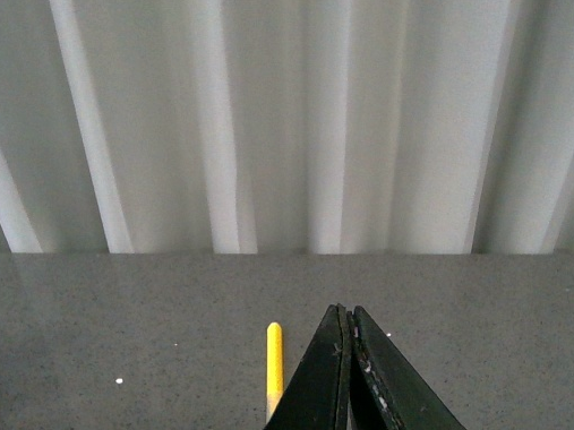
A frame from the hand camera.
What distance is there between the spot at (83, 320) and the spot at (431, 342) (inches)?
Around 15.9 in, point to point.

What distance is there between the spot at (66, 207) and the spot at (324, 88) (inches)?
Around 16.9 in, point to point.

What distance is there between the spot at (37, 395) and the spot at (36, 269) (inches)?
Around 9.7 in, point to point.

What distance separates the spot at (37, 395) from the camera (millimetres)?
Somewhere near 440 mm.

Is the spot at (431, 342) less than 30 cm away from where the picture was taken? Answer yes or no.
No

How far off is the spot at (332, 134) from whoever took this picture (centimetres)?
It's about 57.2 cm away.

